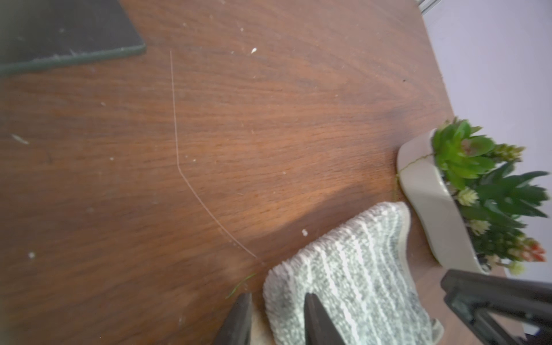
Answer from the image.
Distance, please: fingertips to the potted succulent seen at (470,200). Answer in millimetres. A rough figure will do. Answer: 210 mm
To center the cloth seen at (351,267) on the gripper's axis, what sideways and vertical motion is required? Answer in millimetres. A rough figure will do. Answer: Right 54 mm / down 26 mm
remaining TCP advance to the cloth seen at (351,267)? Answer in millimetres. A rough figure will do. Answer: 34 mm
